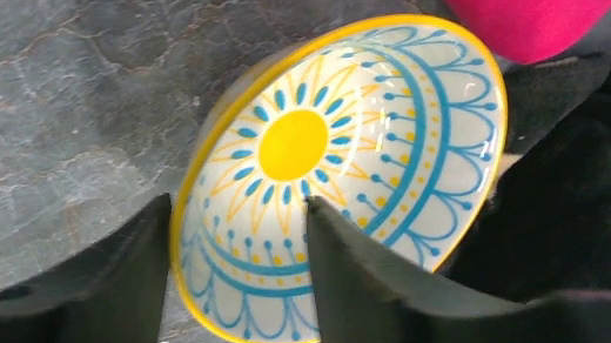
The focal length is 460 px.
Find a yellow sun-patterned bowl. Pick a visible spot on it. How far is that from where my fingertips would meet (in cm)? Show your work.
Where the fingertips would meet: at (238, 211), depth ≈ 14.9 cm
Yellow sun-patterned bowl: at (376, 118), depth ≈ 17.8 cm
Ahead = object depth - fingertip depth = 17.8 - 14.9 = 2.9 cm
Right of the fingertips ≈ 5.3 cm
Down from the fingertips ≈ -3.3 cm
Distance = √(ahead² + right² + down²) = √(2.9² + 5.3² + (-3.3)²) = 6.9 cm
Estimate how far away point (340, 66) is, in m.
0.16
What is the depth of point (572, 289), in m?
0.21
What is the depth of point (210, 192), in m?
0.17
